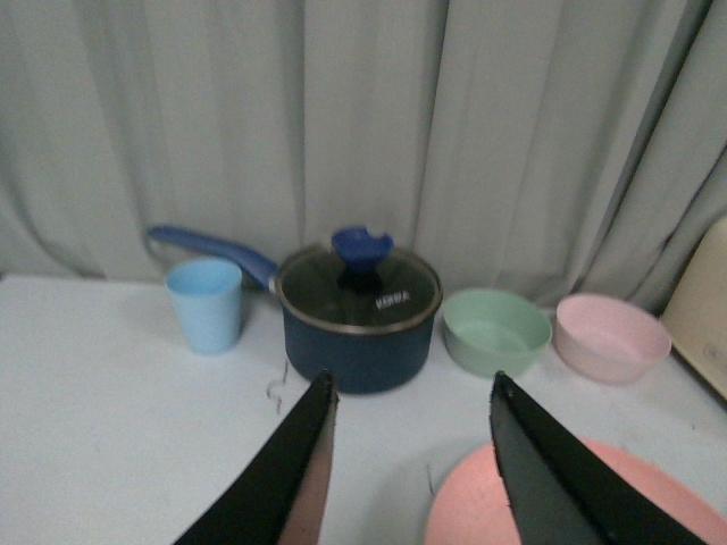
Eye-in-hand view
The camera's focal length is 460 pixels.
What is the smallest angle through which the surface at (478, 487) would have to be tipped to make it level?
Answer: approximately 28 degrees
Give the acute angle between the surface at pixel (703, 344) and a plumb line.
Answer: approximately 0 degrees
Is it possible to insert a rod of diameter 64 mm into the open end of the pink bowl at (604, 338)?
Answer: yes
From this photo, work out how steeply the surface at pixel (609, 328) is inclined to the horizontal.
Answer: approximately 56 degrees
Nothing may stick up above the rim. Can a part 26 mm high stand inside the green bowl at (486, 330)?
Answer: yes
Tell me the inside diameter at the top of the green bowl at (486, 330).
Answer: approximately 107 mm
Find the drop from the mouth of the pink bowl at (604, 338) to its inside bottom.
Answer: approximately 45 mm
